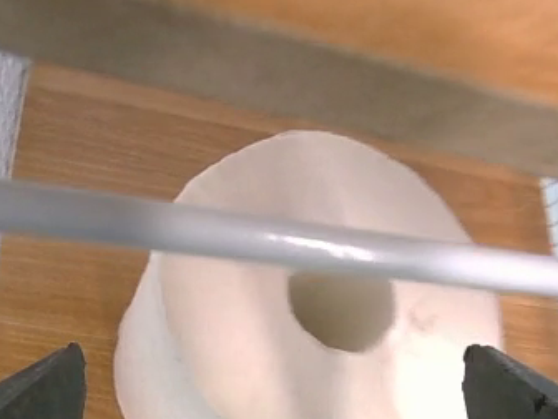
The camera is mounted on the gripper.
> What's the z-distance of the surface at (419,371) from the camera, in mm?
Maybe 188 mm.
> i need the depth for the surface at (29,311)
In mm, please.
259 mm.
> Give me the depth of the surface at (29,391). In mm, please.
Close to 116 mm.
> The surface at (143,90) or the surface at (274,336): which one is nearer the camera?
The surface at (274,336) is the nearer one.
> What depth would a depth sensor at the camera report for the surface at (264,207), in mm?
Estimated at 194 mm.
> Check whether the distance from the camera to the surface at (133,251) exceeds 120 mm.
yep
